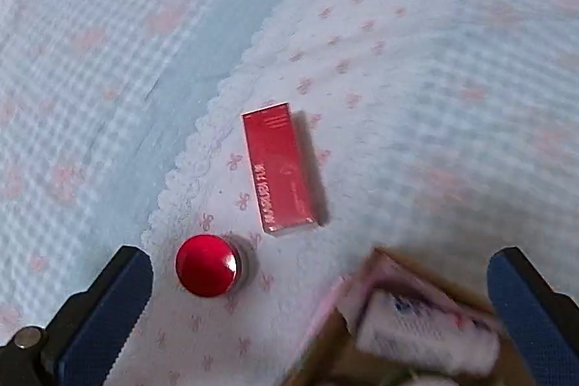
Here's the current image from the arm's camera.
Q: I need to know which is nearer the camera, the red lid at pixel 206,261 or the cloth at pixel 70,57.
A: Closer: the red lid
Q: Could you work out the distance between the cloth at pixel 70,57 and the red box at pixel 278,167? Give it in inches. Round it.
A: Around 12 in, point to point.
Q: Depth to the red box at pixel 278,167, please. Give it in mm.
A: I'd estimate 312 mm.
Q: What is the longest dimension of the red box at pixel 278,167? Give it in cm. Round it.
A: I'd say 10 cm.
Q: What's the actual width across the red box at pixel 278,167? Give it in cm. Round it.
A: Probably around 4 cm.
